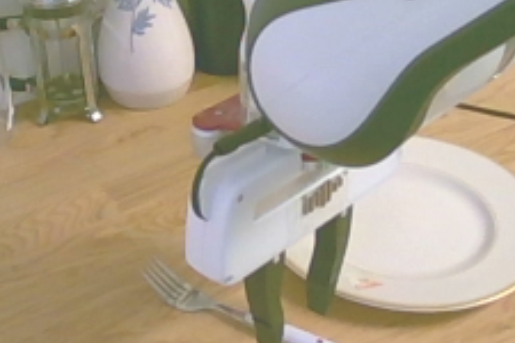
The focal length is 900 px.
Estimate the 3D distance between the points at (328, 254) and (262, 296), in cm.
7.4
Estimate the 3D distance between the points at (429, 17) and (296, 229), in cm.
25.2
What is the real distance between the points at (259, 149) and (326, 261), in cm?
15.0
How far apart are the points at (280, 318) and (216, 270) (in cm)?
10.6
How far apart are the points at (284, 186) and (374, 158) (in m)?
0.16
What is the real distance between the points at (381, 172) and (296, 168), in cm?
10.8
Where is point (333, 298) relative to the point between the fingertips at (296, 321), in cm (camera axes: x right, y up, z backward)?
2.8, 1.7, -0.6
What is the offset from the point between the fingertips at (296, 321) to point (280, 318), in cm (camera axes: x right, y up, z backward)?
-1.5, 0.7, 4.1
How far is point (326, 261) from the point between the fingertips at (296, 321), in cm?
5.1
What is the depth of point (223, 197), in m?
0.53
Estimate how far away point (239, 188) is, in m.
0.53
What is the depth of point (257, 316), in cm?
64.5
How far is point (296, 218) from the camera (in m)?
0.59
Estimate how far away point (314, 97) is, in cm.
40.3
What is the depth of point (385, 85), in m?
0.39
